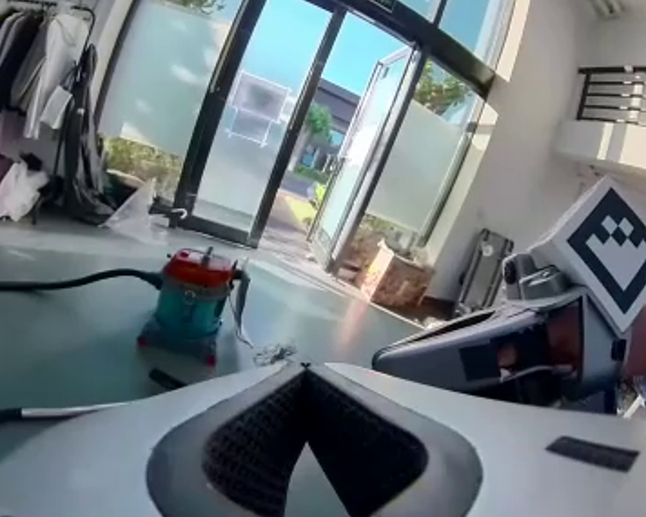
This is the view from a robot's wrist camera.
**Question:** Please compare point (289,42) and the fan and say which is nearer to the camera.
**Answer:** Fan not visible

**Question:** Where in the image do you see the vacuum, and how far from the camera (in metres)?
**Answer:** (195,300), 1.03 metres

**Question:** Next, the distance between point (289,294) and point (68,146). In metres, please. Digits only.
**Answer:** 1.95

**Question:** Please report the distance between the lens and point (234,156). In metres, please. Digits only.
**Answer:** 2.22

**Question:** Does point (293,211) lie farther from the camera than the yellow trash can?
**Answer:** Not in frame

